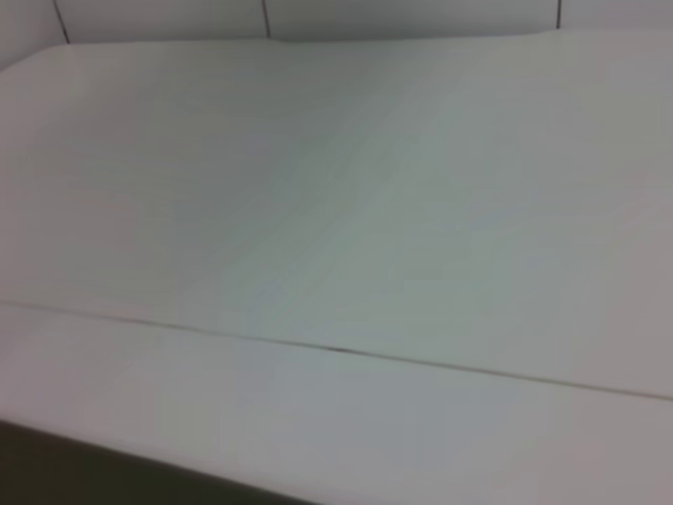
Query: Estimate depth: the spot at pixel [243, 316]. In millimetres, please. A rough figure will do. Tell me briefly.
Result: Looks like 413 millimeters.
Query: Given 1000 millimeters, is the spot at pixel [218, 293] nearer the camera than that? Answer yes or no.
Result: Yes
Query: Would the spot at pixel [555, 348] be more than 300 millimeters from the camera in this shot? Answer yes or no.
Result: Yes
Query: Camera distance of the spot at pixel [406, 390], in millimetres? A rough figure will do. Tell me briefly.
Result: 342 millimeters or so.
